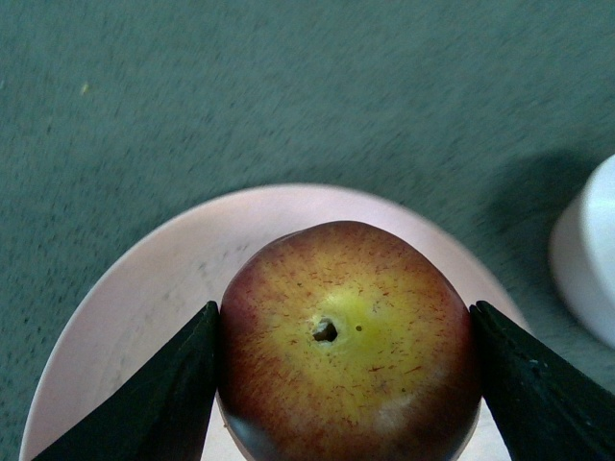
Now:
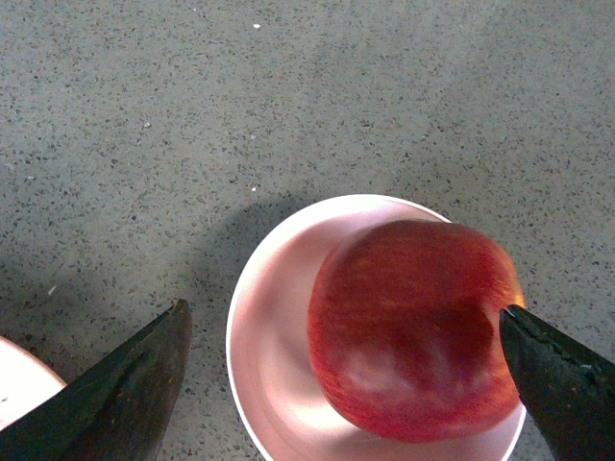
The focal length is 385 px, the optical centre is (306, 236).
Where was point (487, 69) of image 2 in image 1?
out of view
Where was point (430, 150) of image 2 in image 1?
out of view
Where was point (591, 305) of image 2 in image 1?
out of view
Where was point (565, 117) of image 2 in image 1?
out of view
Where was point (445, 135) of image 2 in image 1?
out of view
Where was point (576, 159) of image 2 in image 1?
out of view
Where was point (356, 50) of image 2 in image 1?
out of view
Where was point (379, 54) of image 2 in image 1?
out of view
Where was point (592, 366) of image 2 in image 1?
on the gripper
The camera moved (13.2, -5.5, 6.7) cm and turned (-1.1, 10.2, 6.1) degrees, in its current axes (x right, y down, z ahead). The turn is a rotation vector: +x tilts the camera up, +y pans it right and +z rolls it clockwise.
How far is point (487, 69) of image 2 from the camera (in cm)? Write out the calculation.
Match in image 1: out of view, so can't triangulate
Estimated depth ≈ 27.6 cm
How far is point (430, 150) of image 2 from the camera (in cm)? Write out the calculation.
Match in image 1: out of view, so can't triangulate
Estimated depth ≈ 23.6 cm
